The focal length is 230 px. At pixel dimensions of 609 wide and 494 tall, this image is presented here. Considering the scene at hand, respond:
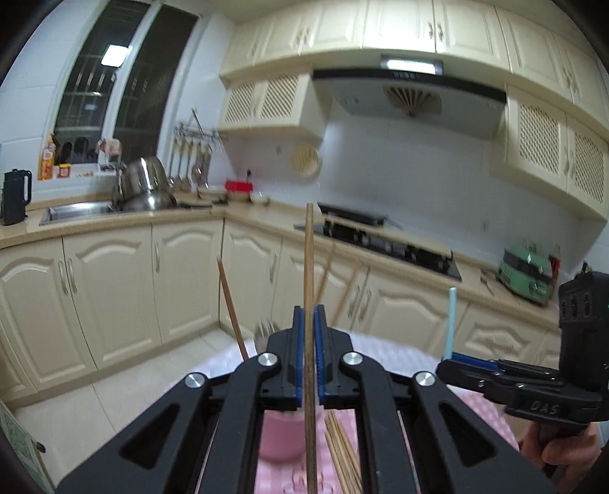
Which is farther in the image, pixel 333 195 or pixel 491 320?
pixel 333 195

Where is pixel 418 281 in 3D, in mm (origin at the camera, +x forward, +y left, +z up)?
(756, -392, -94)

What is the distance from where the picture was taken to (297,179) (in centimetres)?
159.3

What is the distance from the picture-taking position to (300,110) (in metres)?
1.146

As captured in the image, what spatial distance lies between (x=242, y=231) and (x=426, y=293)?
888mm

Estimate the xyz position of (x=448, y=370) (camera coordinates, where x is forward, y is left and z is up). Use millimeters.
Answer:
(134, -104, -86)

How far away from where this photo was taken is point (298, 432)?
174mm

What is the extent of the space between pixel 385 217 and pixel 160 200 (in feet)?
3.805

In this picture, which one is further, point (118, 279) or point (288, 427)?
point (118, 279)

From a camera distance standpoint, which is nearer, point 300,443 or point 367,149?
point 300,443

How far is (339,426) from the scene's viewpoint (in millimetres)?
255

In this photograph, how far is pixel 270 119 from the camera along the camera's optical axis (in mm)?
1260

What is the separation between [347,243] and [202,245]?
72.9 centimetres

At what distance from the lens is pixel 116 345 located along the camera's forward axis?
2.548 feet

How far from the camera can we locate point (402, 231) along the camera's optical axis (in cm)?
114.2

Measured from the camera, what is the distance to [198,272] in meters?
1.153

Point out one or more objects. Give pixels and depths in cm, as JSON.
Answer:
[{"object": "single wooden chopstick", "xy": [309, 304], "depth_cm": 12.0}, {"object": "pink cup", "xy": [282, 437], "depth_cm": 17.3}]

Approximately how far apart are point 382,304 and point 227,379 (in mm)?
838
